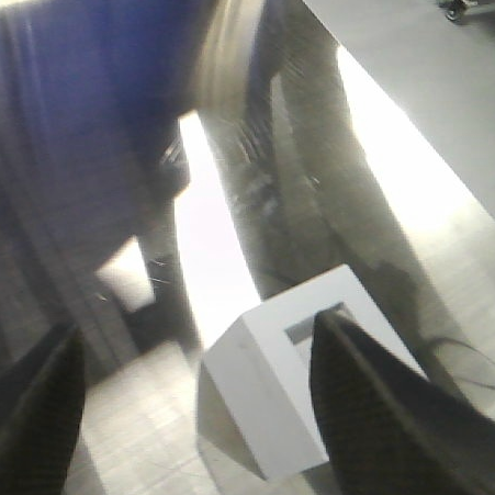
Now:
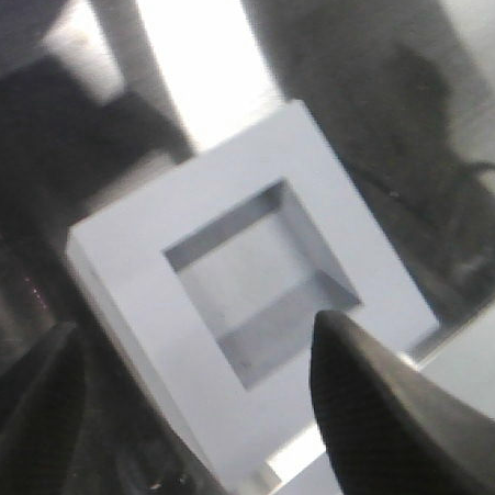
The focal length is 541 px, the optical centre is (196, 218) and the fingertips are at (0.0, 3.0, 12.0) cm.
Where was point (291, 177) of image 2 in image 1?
[346, 300]
